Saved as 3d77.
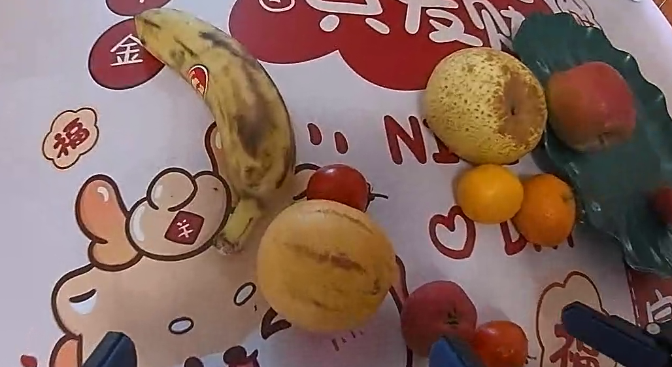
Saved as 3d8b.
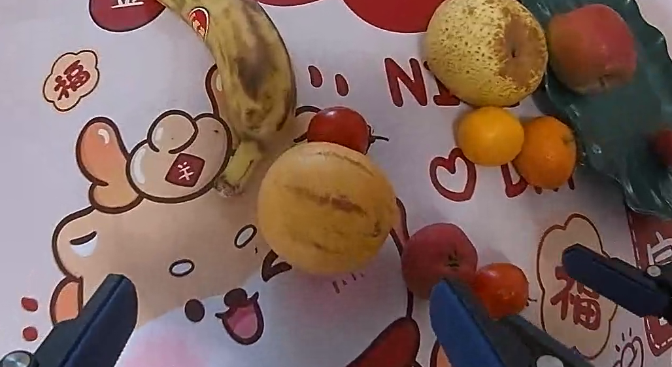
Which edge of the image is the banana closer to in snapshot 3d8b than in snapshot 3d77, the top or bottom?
top
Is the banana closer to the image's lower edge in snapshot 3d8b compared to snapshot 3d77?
no
